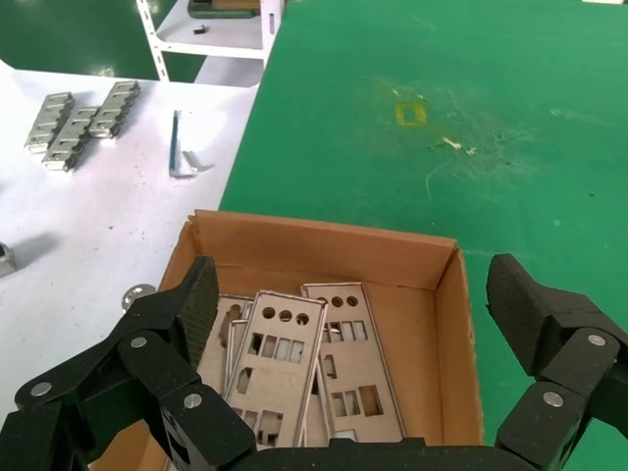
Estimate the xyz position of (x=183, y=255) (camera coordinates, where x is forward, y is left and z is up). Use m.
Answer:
(0.282, 0.085, -0.013)

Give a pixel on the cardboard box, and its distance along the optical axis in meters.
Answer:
[448,325], 0.271 meters

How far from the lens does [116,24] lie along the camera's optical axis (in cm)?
192.7

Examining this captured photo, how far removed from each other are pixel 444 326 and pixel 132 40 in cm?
210.0

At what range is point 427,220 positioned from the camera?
1.163 feet

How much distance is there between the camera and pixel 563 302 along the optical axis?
4.78 inches

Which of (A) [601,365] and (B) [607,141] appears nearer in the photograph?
(A) [601,365]

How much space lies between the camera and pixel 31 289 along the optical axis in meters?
0.428

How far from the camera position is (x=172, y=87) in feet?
2.168

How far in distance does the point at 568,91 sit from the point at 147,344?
525mm

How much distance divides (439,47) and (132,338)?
0.524 meters

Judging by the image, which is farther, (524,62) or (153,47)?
(153,47)

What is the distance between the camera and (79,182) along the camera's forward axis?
1.723 ft

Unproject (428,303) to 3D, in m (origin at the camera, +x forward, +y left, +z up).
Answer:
(0.303, -0.082, -0.049)

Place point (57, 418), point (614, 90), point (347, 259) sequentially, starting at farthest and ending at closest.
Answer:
point (614, 90) > point (347, 259) > point (57, 418)

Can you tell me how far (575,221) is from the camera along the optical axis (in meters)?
0.357

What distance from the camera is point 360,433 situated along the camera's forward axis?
243 mm

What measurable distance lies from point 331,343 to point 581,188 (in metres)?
0.278
